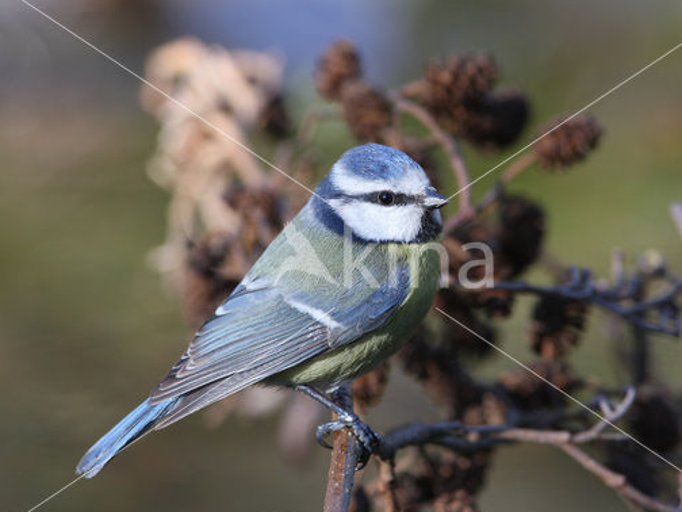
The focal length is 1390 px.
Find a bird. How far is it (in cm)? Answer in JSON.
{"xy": [311, 301], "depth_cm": 32.0}
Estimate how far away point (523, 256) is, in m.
0.33
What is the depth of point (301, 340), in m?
0.31
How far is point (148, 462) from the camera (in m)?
0.42
